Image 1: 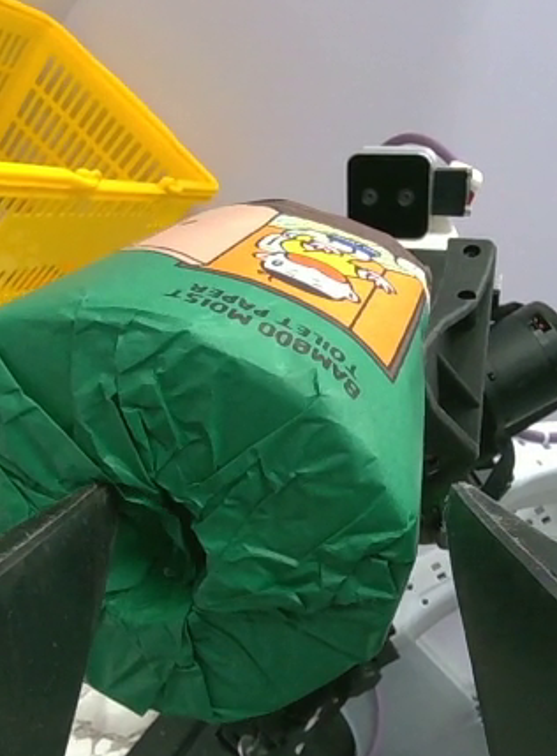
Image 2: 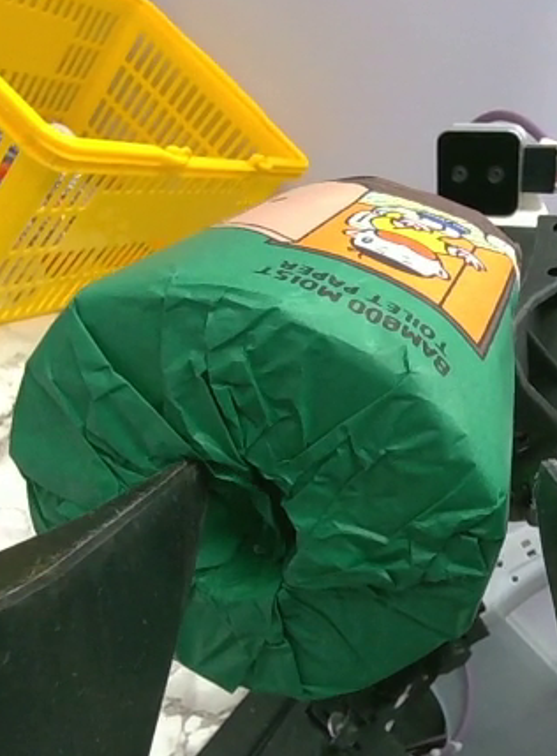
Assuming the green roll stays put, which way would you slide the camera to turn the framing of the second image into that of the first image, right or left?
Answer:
Right
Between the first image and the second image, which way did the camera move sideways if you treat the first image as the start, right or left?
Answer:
Left
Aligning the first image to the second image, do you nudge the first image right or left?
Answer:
Right
